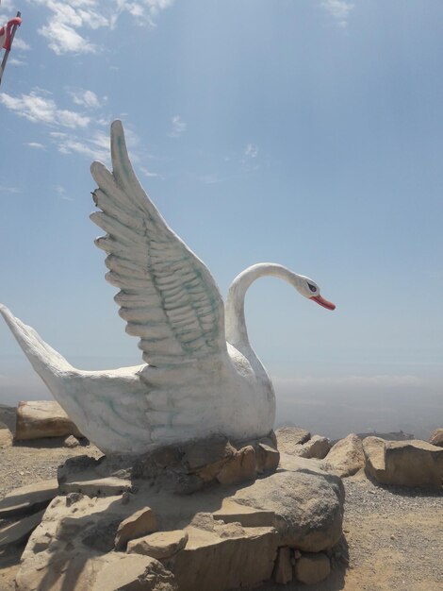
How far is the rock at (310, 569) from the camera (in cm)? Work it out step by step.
Endpoints: (294, 568), (331, 568)
Physical span ≈ 29.6 cm
Span in the image = 331 - 294 = 37 px
Focal length ≈ 490 px
Distance from the camera = focal length · physical span / span in the image = 490 · 29.6 / 37 = 392.0 cm
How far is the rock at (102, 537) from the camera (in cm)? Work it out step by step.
Endpoints: (82, 543), (121, 520)
Physical span ≈ 32.5 cm
Span in the image = √((121 - 82)² + (543 - 520)²) = 45 px
Distance from the camera = focal length · physical span / span in the image = 490 · 32.5 / 45 = 353.9 cm
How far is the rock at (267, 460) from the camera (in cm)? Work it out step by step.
Endpoints: (264, 443), (264, 474)
Physical span ≈ 29.7 cm
Span in the image = 474 - 443 = 31 px
Distance from the camera = focal length · physical span / span in the image = 490 · 29.7 / 31 = 469.5 cm
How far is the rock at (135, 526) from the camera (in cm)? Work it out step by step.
Endpoints: (114, 541), (156, 517)
Physical span ≈ 34.2 cm
Span in the image = √((156 - 114)² + (541 - 517)²) = 48 px
Distance from the camera = focal length · physical span / span in the image = 490 · 34.2 / 48 = 349.1 cm
